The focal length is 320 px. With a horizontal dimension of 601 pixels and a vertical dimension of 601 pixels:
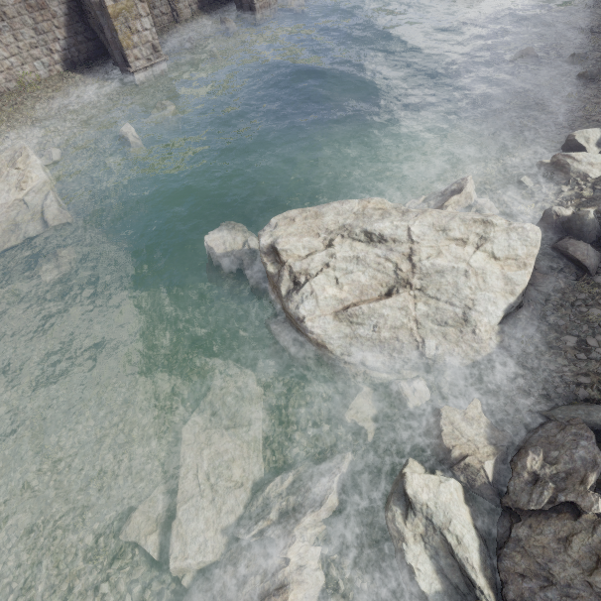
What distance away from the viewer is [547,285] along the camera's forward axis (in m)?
8.50

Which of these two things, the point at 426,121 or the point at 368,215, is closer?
the point at 368,215

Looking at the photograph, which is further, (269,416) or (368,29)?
(368,29)

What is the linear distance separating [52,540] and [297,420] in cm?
647

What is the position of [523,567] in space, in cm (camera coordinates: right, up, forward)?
(365, -439, 526)

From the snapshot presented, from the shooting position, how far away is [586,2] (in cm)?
1779

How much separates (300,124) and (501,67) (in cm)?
1059

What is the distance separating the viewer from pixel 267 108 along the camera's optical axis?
17.1 metres

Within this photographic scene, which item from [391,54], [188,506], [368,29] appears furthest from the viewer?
[368,29]

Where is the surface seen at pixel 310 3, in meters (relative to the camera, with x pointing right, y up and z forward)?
(0.72, 20.79, 22.14)

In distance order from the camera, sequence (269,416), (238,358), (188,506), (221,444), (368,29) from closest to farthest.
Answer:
1. (188,506)
2. (221,444)
3. (269,416)
4. (238,358)
5. (368,29)

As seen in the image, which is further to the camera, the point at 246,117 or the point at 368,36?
the point at 368,36

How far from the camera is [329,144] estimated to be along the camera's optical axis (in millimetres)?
15496

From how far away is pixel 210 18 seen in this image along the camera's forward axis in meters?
20.5

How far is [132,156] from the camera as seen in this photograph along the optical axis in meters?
14.8

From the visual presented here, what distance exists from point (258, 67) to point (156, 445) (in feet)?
67.7

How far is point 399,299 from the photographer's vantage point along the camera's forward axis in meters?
7.71

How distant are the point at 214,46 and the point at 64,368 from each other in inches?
803

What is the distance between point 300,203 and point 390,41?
14858mm

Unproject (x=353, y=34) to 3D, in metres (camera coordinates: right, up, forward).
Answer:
(3.41, 17.17, 20.43)

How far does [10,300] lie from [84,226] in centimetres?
377

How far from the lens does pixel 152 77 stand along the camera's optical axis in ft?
57.8

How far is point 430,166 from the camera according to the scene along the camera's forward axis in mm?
13433
